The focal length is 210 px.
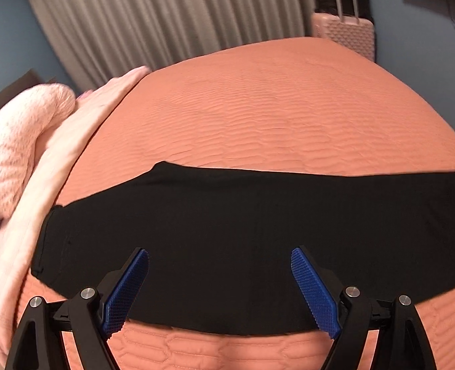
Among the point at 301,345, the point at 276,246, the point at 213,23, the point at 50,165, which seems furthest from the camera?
the point at 213,23

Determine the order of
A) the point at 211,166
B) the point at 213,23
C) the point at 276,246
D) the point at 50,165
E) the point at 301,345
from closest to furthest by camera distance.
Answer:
1. the point at 301,345
2. the point at 276,246
3. the point at 211,166
4. the point at 50,165
5. the point at 213,23

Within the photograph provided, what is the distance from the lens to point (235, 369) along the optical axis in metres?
0.164

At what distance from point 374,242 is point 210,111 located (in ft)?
1.634

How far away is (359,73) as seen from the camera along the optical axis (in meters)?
0.590

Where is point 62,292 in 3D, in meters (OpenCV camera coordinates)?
(-0.299, 0.188, 0.255)

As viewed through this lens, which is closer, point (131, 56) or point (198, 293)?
point (198, 293)

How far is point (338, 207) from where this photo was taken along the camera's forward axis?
0.274 m

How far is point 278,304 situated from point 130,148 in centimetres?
52.8

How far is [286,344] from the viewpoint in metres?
0.174

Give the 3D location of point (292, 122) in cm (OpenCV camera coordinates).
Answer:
(14.3, -13.9, 43.7)

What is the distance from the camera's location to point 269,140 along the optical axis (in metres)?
0.410

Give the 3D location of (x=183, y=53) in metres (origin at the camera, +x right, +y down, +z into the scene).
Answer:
(-0.385, -1.206, 1.641)

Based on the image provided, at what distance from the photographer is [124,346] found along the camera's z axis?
19.7 cm

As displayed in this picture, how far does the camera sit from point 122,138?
60.5 cm

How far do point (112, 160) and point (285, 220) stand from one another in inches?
19.19

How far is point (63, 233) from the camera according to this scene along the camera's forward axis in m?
0.353

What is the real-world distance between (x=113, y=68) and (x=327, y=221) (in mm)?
2200

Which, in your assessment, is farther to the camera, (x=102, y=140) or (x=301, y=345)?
(x=102, y=140)

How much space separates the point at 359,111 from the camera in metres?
0.421

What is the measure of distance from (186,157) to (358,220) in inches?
13.41

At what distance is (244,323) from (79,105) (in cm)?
146.0

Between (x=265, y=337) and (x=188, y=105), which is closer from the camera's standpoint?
(x=265, y=337)
